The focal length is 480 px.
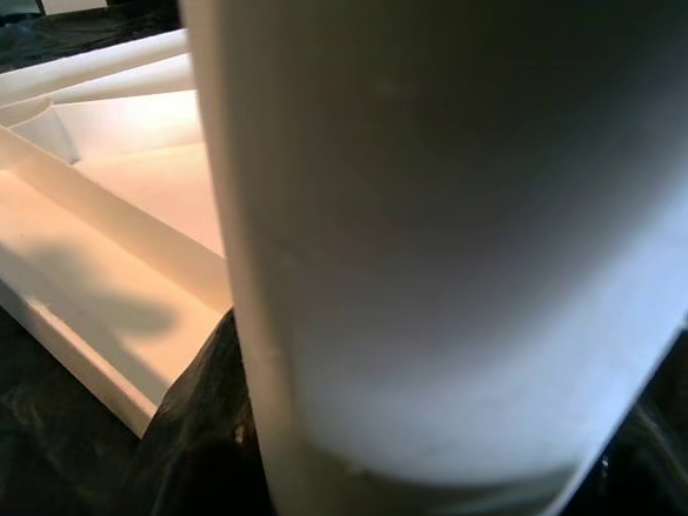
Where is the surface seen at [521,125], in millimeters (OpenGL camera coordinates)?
(16, 12, -42)

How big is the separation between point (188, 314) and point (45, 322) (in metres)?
0.041

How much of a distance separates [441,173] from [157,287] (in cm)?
14.8

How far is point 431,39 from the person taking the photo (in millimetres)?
39

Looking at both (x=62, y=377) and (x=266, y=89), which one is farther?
(x=62, y=377)

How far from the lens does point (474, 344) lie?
0.053 metres

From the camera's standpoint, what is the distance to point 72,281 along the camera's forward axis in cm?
16.3

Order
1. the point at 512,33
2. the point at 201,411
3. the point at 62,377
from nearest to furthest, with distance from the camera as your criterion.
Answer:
1. the point at 512,33
2. the point at 201,411
3. the point at 62,377

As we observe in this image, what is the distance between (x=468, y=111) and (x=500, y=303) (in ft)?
0.069

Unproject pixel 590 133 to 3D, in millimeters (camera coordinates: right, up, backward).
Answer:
(23, 11, -43)

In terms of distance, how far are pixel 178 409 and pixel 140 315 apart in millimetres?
102

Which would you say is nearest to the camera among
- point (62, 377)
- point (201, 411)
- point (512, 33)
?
point (512, 33)

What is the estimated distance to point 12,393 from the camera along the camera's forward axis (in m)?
0.128

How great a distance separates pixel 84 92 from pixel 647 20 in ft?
0.928

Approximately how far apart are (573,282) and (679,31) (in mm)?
25

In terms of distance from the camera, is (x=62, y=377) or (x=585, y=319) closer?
(x=585, y=319)

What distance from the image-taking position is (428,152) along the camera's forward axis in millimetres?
43

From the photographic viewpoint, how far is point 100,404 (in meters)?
0.131

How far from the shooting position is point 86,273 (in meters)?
0.168

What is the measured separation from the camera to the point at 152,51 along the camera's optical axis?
288mm

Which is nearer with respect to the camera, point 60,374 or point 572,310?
point 572,310

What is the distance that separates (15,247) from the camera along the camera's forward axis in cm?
17.7

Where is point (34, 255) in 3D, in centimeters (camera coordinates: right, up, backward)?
(-11.5, 0.1, -17.4)
